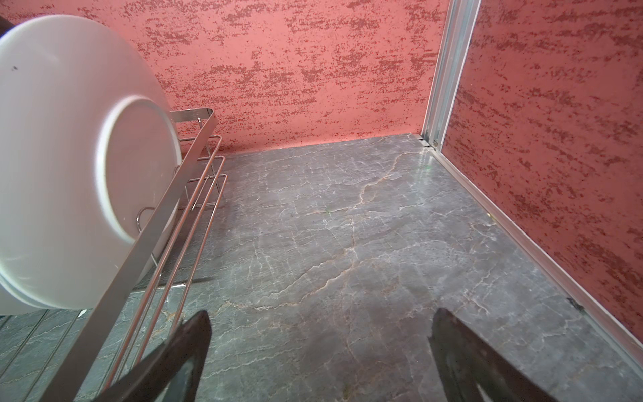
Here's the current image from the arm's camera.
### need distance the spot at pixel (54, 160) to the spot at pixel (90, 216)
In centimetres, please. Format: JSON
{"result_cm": 3.6}

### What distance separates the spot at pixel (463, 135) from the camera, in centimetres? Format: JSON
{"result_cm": 41.2}

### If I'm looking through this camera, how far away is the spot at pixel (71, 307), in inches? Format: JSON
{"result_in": 5.6}

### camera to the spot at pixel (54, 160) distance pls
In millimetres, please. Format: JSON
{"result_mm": 119}

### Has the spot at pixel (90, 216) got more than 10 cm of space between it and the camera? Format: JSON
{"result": true}

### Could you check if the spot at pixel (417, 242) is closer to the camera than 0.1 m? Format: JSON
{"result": false}

